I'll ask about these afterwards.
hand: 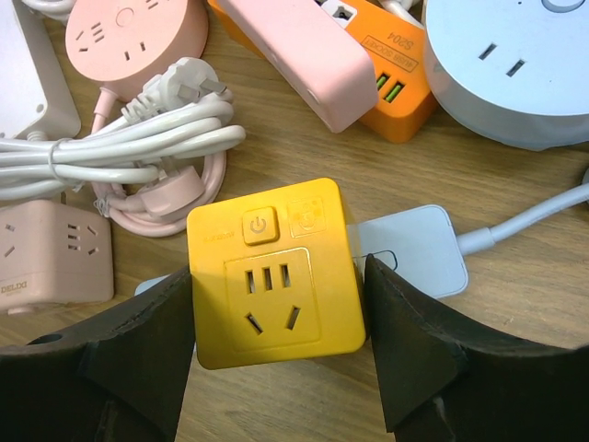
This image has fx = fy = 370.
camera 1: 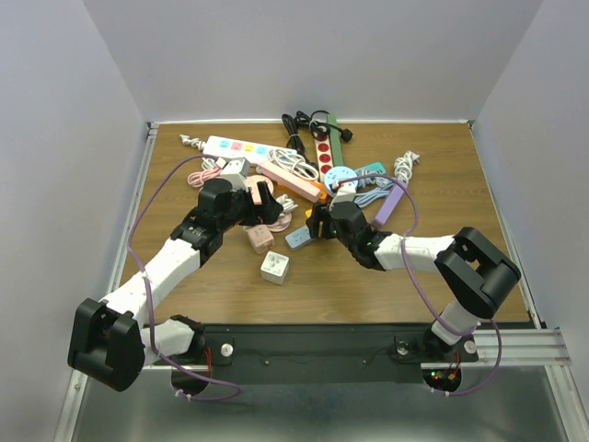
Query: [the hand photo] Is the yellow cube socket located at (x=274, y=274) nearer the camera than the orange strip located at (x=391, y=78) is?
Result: yep
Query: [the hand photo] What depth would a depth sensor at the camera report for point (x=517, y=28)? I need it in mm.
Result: 132
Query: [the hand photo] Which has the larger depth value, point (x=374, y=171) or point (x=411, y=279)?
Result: point (x=374, y=171)
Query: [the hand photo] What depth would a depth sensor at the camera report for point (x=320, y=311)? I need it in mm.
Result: 113
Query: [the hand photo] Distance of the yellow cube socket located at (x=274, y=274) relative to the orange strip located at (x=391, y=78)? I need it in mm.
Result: 122
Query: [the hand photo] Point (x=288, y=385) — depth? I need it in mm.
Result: 190
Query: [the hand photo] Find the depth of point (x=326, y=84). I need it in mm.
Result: 151
